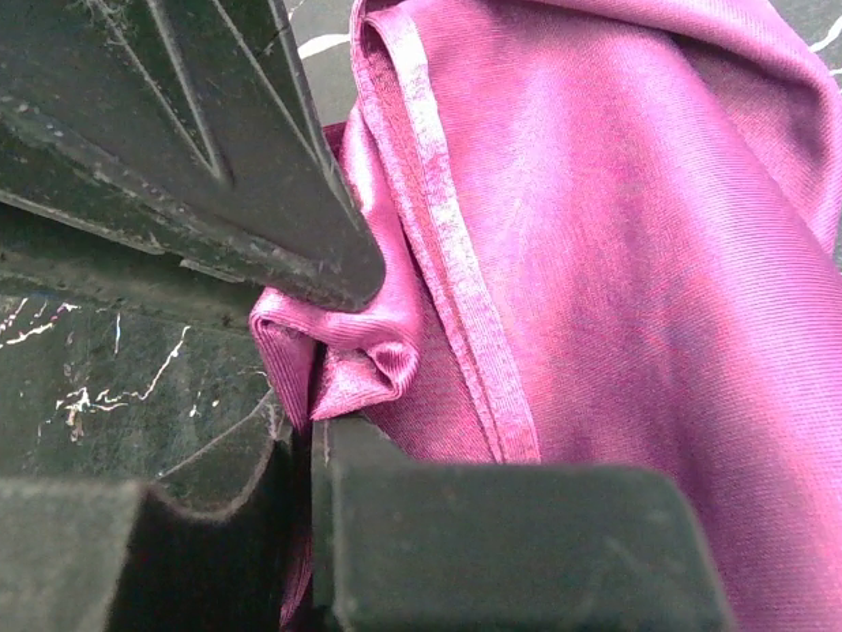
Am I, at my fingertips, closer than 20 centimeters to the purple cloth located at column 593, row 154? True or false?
True.
